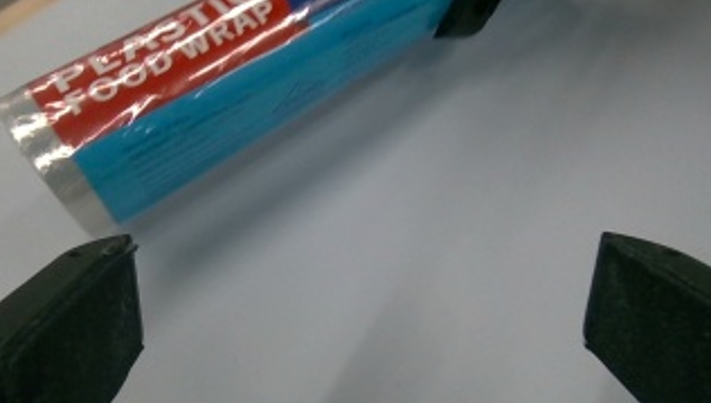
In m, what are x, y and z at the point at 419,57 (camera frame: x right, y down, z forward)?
(0.035, -0.081, 0.284)

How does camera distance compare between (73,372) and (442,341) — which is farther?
(442,341)

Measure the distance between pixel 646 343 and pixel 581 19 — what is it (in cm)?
25.9

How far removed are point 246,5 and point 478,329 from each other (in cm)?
14.8

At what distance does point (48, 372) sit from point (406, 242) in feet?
0.497

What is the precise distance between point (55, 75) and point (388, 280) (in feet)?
0.471

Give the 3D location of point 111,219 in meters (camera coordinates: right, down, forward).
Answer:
(-0.093, 0.007, 0.177)

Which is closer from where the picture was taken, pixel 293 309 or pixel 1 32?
pixel 293 309

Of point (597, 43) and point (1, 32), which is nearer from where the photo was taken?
point (597, 43)

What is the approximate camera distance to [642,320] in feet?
0.283

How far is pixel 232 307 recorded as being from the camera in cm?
18.5

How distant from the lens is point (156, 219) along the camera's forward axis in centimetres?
21.7

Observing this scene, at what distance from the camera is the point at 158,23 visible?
0.593ft

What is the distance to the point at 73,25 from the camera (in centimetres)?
34.7

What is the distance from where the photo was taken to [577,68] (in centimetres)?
26.7

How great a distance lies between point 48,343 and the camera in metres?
0.063

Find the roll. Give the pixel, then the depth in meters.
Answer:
[226,79], 0.182 meters

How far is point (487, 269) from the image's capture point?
0.624ft
